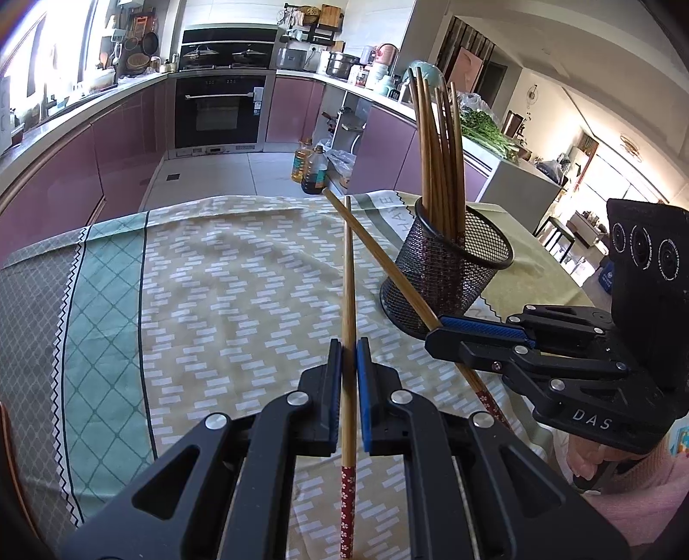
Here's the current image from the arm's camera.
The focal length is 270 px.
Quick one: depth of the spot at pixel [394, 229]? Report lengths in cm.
about 33.6 centimeters
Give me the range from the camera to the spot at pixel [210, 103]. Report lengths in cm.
about 159.3 centimeters
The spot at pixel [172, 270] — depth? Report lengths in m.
about 0.205 meters
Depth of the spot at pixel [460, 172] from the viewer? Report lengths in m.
about 0.199 meters
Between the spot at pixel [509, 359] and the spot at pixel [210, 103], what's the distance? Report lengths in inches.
about 94.1 inches
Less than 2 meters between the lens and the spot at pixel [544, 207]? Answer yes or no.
yes
